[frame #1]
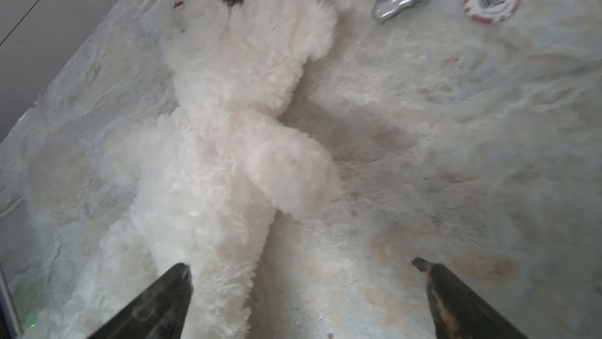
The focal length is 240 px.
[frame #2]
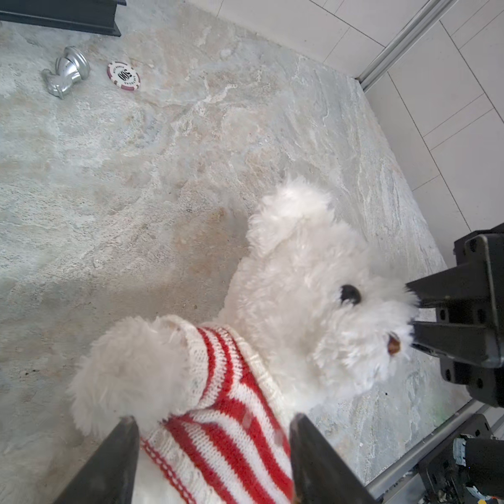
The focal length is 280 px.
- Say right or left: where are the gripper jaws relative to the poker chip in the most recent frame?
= right
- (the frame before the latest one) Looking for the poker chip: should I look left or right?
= right
